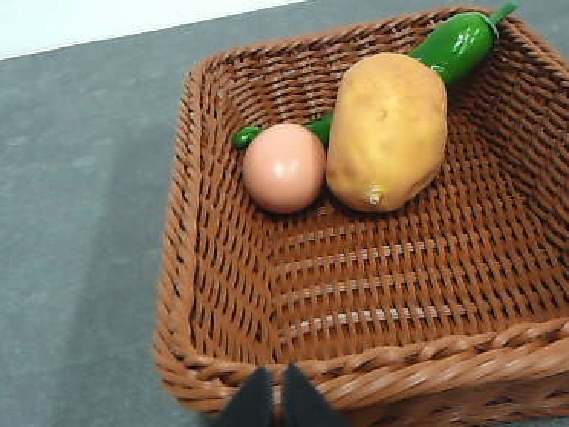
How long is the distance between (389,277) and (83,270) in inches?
6.42

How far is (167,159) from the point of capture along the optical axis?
0.458 meters

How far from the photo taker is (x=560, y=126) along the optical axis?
31.9 cm

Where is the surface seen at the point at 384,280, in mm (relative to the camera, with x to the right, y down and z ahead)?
(45, 30, 309)

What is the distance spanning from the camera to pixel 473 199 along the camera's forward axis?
13.82 inches

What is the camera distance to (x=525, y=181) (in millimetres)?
343

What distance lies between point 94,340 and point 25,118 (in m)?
0.303

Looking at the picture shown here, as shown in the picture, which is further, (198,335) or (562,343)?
(198,335)

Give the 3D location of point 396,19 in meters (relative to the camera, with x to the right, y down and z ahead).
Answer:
(0.069, -0.120, 0.432)

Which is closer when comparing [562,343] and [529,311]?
[562,343]

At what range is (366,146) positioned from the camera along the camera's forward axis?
1.026 feet

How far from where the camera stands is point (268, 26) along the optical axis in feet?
2.170

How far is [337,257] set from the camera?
0.328m

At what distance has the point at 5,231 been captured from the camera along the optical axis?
1.354 feet

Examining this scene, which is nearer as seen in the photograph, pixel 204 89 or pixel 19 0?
pixel 204 89

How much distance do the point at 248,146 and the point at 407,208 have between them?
0.093m

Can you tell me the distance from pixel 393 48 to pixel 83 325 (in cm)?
24.7

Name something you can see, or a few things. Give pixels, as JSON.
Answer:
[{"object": "wicker basket", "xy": [236, 371]}]
